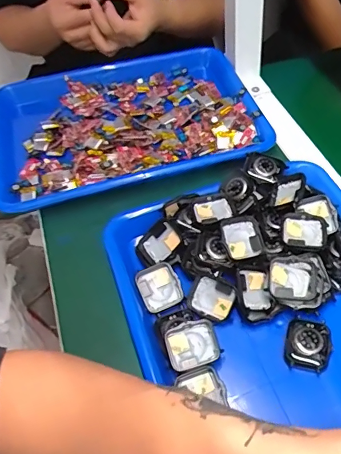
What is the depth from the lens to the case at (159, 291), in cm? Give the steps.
Edge pixels: (151, 266), (168, 308)
Physical size across the view ~ 4.4 cm
Size in the image = sqrt((168 - 151)**2 + (308 - 266)**2) = 45 px
Focal length ~ 440 px
Depth = focal length * physical size / size in the image = 440 * 4.4 / 45 = 43.0 cm
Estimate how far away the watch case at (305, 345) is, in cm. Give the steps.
Edge pixels: (313, 321), (303, 369)
Physical size across the view ~ 4.2 cm
Size in the image = sqrt((313 - 303)**2 + (369 - 321)**2) = 49 px
Depth = focal length * physical size / size in the image = 440 * 4.2 / 49 = 37.7 cm
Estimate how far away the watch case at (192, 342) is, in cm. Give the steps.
Edge pixels: (167, 352), (216, 337)
Physical size across the view ~ 4.4 cm
Size in the image = sqrt((216 - 167)**2 + (352 - 337)**2) = 51 px
Depth = focal length * physical size / size in the image = 440 * 4.4 / 51 = 38.0 cm
